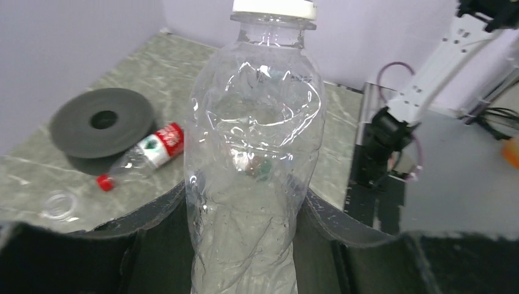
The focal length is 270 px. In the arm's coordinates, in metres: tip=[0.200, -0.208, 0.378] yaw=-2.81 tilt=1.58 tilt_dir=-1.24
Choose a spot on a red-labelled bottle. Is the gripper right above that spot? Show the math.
Red-labelled bottle: at (161, 146)
Where the gripper would land: (248, 179)
Error right in the picture ≈ -0.168 m
Error up in the picture ≈ 0.263 m
Picture right, in the arm's axes = (cos(yaw), sin(yaw)) = (cos(-2.81), sin(-2.81)) = (-0.946, -0.326)
Picture up, in the arm's axes = (-sin(yaw), cos(yaw)) = (0.326, -0.946)
Move = error right × picture right + error up × picture up = -0.168 × (-0.946, -0.326) + 0.263 × (0.326, -0.946) = (0.245, -0.194) m
Goal = tip + move = (0.200, -0.208) + (0.245, -0.194) = (0.445, -0.402) m
Distance to move = √(0.245² + (-0.194)²) = 0.313 m
Lined up (within 0.02 m)? 0.313 ≥ 0.02, so no
